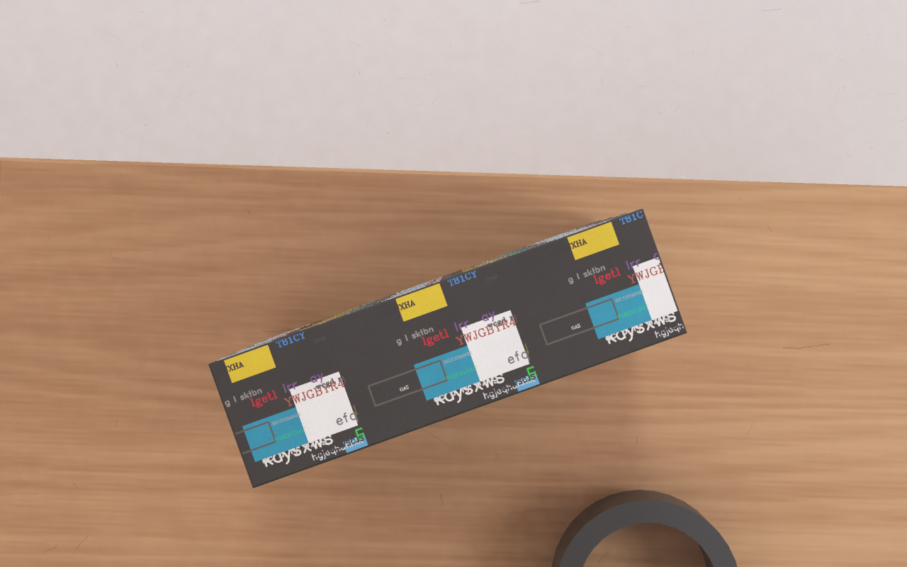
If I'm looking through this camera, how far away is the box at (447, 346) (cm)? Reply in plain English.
The camera is 85.7 cm from the box at (447, 346).
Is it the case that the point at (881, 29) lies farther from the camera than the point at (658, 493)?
yes
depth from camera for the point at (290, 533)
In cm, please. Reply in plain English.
113.0 cm, roughly.
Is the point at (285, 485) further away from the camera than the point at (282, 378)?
yes
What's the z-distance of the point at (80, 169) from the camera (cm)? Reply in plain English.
The point at (80, 169) sits about 112.8 cm away.
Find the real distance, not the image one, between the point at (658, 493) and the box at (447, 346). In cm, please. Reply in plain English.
My estimate is 30.1 cm.
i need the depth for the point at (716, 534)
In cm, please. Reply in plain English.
Maybe 108.2 cm.
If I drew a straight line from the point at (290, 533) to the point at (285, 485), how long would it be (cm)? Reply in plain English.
Approximately 2.7 cm.
